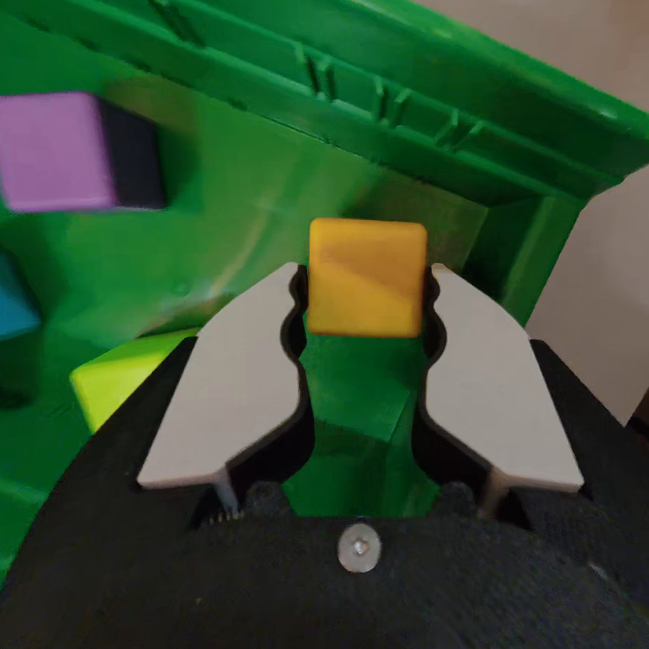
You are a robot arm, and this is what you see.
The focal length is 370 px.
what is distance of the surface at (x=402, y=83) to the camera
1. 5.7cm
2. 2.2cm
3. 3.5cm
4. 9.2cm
4. 9.2cm
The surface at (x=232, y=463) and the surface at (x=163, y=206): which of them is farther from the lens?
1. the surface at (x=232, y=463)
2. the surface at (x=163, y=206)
2. the surface at (x=163, y=206)
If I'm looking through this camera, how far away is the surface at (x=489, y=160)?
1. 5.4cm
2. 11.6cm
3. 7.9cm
2. 11.6cm
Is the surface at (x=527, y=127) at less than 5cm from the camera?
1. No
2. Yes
1. No
